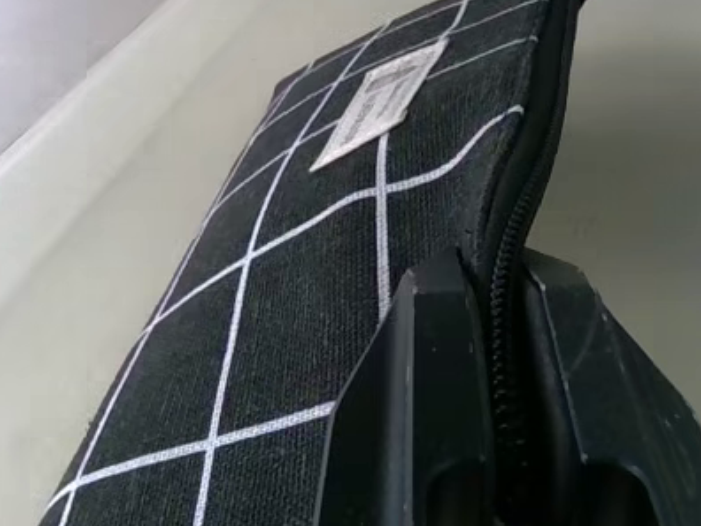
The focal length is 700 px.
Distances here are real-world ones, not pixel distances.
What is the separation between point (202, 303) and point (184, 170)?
90 mm

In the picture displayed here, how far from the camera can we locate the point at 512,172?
104 millimetres

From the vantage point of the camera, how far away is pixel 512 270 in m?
0.087

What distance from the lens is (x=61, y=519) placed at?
0.423 ft

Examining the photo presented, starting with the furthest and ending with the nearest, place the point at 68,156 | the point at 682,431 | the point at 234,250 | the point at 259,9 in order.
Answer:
1. the point at 259,9
2. the point at 68,156
3. the point at 234,250
4. the point at 682,431

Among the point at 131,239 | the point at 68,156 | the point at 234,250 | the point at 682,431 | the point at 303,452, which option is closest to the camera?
the point at 682,431

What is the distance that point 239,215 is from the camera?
0.576 ft

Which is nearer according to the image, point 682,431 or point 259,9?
point 682,431

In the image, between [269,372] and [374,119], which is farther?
[374,119]

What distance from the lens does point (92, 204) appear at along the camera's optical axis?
224mm

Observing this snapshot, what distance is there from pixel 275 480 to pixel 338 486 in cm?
4.7

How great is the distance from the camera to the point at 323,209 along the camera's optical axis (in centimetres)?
14.9

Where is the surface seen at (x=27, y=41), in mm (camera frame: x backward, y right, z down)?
(-333, -147, -102)

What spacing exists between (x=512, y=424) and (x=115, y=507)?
3.18 inches

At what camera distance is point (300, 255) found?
14.1 centimetres

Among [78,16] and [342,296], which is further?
[78,16]

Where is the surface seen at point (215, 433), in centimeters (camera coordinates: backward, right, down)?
(-12.2, -2.3, 2.9)

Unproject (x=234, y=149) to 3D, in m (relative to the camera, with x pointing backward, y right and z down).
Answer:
(-0.239, -0.038, -0.038)

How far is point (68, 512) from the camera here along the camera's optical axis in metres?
0.129

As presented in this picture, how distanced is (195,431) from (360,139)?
7.5cm

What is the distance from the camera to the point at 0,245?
0.214 m

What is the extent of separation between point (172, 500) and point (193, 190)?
124 millimetres
